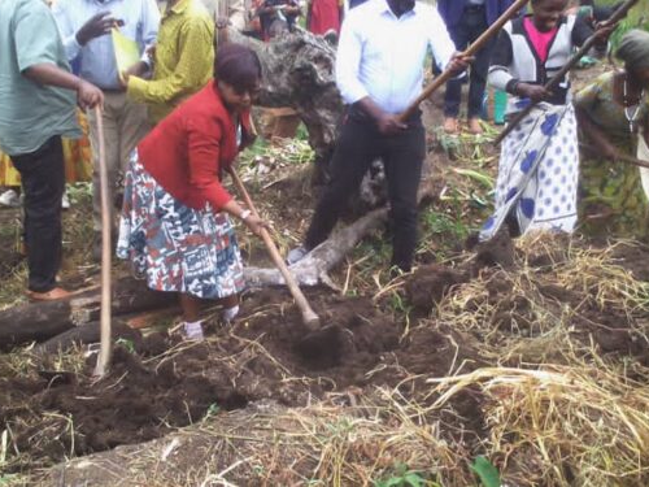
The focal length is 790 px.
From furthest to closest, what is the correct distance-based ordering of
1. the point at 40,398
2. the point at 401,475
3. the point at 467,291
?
the point at 467,291, the point at 40,398, the point at 401,475

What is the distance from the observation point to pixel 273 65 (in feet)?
17.3

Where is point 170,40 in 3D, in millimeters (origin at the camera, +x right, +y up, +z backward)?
(-895, 1178, -4617)

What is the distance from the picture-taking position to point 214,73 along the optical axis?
3601 millimetres

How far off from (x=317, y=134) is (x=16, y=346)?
2.44 metres

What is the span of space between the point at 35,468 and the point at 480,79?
5548 millimetres

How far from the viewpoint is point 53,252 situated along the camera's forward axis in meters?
4.45

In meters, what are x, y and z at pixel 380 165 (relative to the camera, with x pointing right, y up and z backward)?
(0.39, 0.54, -5.47)

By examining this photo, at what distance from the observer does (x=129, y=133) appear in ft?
16.6

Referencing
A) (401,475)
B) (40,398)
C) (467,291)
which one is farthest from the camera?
(467,291)

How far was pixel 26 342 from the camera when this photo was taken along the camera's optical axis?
3887 millimetres

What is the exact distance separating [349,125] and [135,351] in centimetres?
177

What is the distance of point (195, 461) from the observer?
2.81 m

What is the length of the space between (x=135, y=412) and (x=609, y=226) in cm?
330

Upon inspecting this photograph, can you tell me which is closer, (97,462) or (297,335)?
(97,462)

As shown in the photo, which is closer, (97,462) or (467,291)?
(97,462)

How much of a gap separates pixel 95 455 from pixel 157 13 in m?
3.11

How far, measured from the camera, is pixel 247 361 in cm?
356

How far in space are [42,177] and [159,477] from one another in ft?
7.00

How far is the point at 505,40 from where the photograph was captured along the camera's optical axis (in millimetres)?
4536

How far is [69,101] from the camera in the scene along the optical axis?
4.25 m

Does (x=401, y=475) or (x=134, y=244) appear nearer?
(x=401, y=475)

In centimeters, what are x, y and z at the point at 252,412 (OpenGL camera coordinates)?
(-28, -66, -309)
